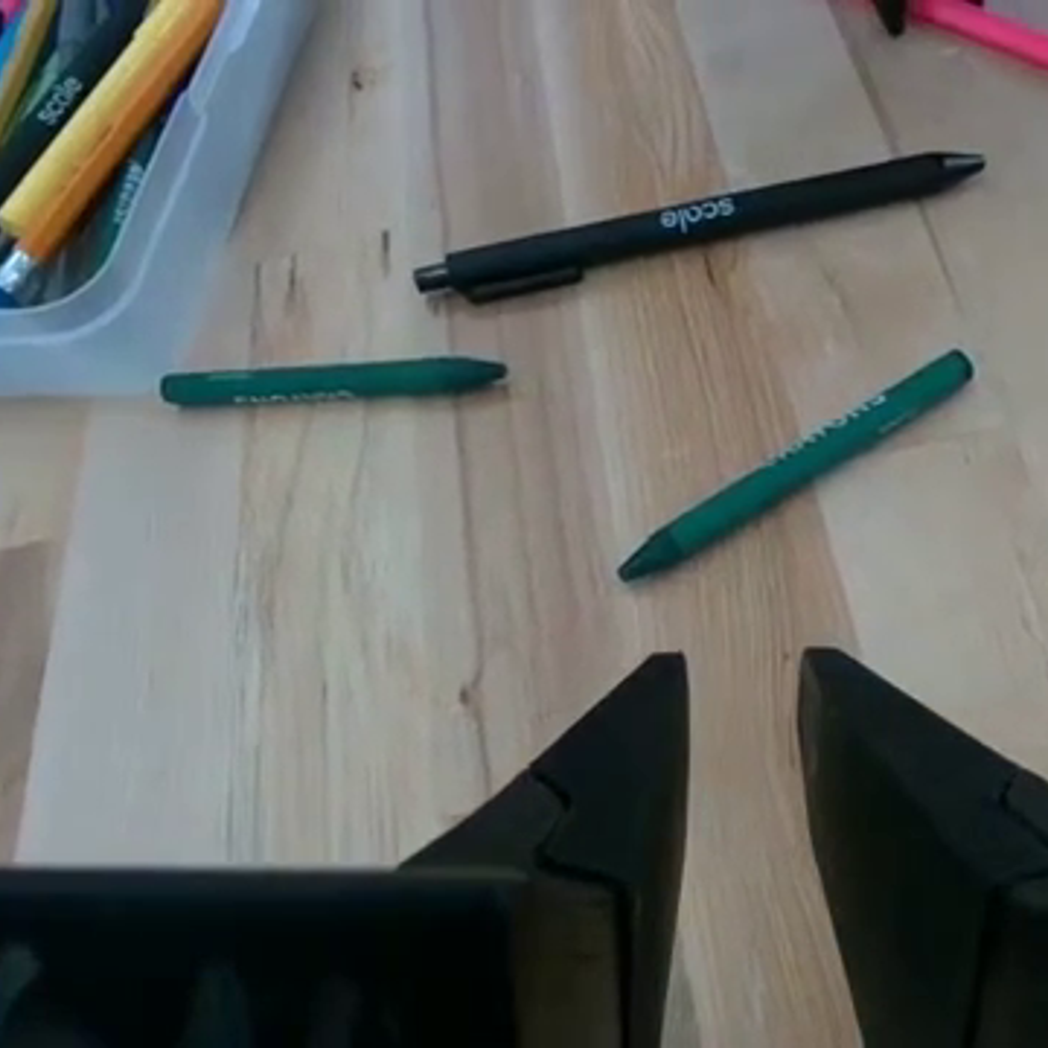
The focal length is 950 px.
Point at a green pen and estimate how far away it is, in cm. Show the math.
Pixel: (860, 432)
Endpoints: (622, 575), (969, 361)
Apparent size = √((969 - 622)² + (575 - 361)²) = 408 px
Physical size ≈ 8.9 cm
Distance = focal length × physical size / apparent size = 950 × 8.9 / 408 = 20.7 cm
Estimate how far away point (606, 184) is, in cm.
25.6
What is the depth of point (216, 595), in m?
0.210
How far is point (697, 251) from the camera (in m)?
0.239
